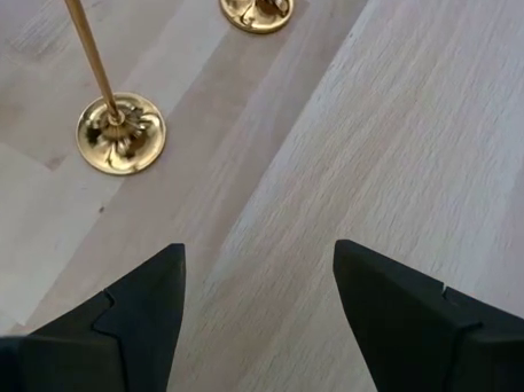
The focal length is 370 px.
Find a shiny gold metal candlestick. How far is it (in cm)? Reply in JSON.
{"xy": [257, 0], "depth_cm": 32.4}
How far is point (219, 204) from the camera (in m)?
0.28
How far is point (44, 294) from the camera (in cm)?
25.4
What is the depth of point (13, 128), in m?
0.28
